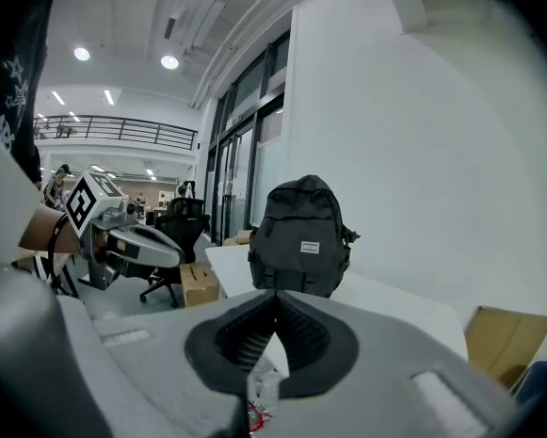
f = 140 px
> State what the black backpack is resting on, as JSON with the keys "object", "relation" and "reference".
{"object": "black backpack", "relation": "on", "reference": "white table"}
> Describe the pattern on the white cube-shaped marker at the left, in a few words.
Black and white square marker pattern
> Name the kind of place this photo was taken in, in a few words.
An indoor office or workshop
> Estimate how far from the lens the backpack at (301, 237) is. (in feet) Digits only.
1.3
> Distance of pixel (218, 109) from the lens? (in feet) Digits only.
12.4
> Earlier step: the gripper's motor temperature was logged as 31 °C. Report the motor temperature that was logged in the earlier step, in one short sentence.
The logged motor temperature was 31 °C.
